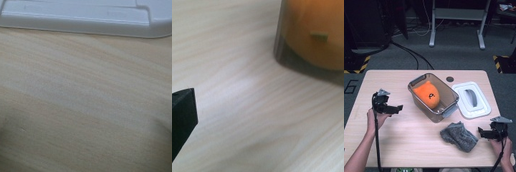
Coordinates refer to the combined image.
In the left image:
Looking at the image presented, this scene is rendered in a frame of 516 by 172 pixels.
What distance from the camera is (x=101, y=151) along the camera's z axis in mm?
96

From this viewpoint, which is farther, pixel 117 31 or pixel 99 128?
pixel 117 31

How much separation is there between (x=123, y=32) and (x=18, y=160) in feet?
0.323

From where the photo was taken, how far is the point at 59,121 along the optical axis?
0.330ft

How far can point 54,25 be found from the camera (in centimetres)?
12.8

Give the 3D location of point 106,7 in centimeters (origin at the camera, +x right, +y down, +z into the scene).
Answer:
(1.3, -5.1, 13.2)

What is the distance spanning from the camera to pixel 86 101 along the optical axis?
4.24 inches

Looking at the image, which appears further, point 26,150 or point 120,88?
point 120,88

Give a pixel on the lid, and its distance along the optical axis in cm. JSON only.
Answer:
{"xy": [83, 4], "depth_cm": 13.2}

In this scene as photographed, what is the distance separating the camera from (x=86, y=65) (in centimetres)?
11.9

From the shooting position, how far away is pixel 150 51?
5.06 inches

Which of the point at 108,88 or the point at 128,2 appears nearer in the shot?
the point at 108,88

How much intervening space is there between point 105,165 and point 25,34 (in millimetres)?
92

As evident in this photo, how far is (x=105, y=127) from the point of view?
0.334 ft

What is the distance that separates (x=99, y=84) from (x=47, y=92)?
3.0cm

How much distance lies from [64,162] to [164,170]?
0.153ft

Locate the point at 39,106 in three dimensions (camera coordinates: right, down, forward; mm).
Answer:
(-25, 11, 104)

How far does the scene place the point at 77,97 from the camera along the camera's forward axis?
108 millimetres
